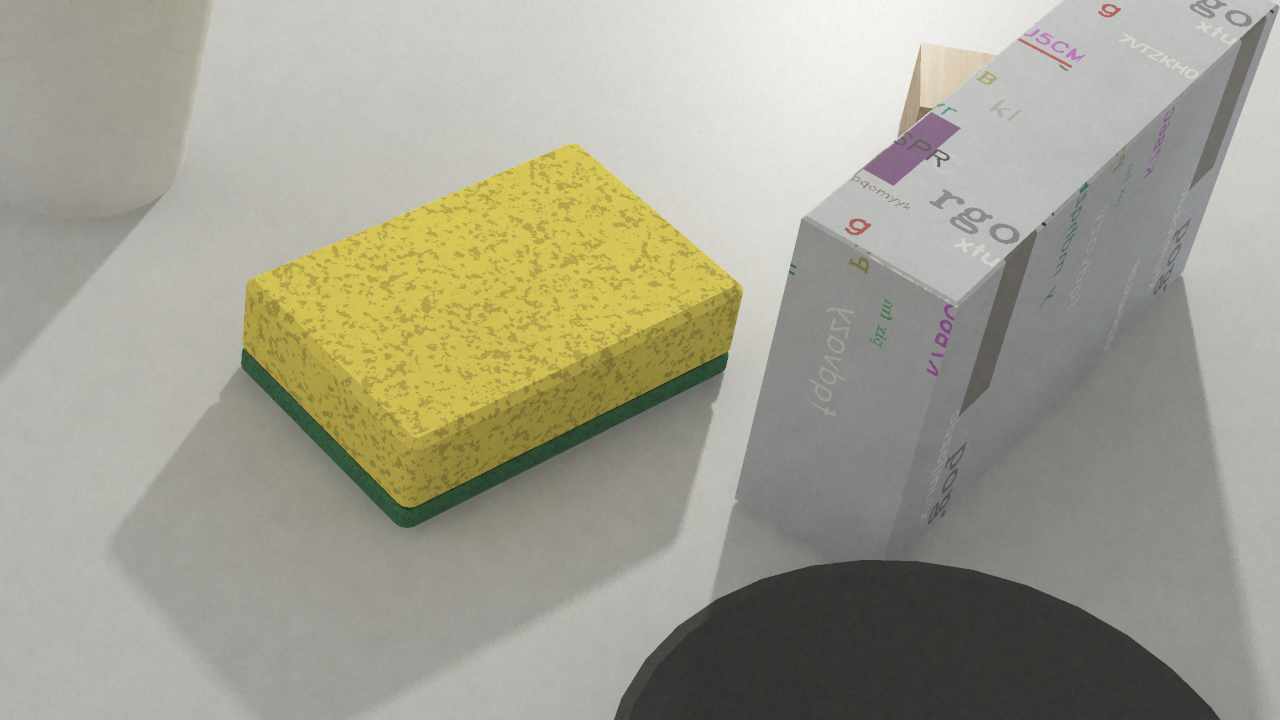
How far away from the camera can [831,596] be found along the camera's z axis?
2.108ft

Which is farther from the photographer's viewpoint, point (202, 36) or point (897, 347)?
point (202, 36)

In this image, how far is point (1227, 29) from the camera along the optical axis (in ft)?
2.310

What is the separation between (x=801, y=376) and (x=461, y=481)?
3.33 inches

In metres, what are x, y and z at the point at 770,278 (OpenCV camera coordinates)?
(0.035, -0.022, 0.751)

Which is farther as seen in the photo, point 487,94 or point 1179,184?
point 487,94

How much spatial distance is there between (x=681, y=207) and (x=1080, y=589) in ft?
0.523

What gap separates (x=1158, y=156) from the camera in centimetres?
69.1

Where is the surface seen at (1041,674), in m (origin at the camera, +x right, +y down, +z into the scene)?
(0.091, 0.071, 0.642)

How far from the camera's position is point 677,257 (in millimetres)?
707

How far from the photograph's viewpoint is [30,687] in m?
0.616

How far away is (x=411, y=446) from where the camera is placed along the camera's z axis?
64.8 cm

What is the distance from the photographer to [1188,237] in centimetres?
76.2

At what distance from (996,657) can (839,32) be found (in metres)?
0.254

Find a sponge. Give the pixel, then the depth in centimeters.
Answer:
(487,331), 67.7 centimeters

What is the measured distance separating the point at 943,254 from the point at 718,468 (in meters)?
0.100

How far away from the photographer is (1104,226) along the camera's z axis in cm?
68.2

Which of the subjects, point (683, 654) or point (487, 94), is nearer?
point (683, 654)
